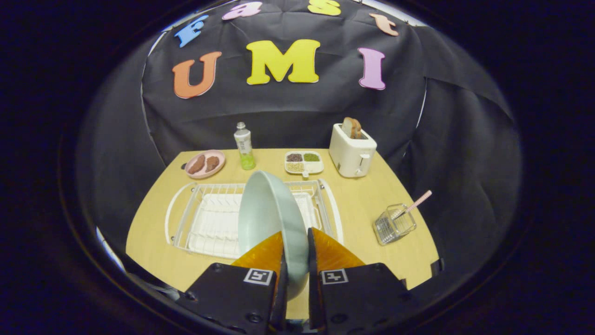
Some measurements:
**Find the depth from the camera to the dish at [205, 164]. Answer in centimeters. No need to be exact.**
Approximately 61 cm

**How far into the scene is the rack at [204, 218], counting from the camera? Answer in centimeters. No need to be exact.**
Approximately 38 cm

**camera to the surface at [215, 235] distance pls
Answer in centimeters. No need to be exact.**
Approximately 34 cm

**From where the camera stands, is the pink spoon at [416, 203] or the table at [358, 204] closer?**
The pink spoon

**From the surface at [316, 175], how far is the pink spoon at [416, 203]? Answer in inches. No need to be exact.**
Approximately 16 in

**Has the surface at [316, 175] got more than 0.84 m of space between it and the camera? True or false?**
False

